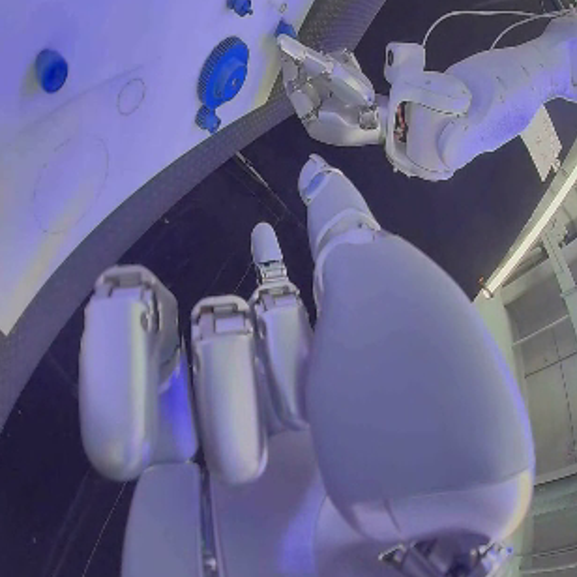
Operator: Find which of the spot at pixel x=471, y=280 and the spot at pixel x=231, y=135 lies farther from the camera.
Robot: The spot at pixel x=471, y=280
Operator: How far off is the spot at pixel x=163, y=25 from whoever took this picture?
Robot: 120 millimetres
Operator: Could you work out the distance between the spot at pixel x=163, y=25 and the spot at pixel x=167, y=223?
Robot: 685 millimetres
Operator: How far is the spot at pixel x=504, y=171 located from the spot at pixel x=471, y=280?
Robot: 438 millimetres
